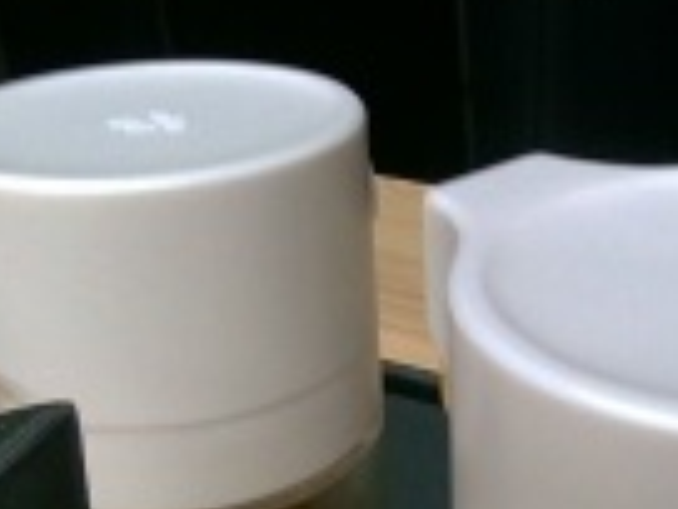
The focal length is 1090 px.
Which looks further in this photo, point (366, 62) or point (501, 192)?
point (366, 62)

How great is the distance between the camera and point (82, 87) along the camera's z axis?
0.17 metres

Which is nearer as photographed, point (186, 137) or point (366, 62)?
point (186, 137)

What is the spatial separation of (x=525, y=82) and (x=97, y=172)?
1408 mm

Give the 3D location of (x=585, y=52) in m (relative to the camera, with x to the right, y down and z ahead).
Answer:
(0.380, -0.309, 1.660)

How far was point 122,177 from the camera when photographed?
0.13m

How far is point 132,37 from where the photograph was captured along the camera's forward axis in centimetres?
148.8

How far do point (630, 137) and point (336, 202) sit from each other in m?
1.95

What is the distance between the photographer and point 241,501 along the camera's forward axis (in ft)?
0.47

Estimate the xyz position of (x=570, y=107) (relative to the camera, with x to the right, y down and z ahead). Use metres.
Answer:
(0.352, -0.221, 1.630)

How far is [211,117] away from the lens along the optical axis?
0.15m

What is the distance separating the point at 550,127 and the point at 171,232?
57.94 inches

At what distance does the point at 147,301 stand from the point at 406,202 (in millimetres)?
300

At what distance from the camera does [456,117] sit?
1414 mm

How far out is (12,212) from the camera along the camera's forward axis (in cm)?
12.7

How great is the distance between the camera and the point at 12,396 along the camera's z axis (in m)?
0.14

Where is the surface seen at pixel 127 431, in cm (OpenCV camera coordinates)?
(-2.5, 2.2, 13.6)

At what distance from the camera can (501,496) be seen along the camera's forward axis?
0.09 m
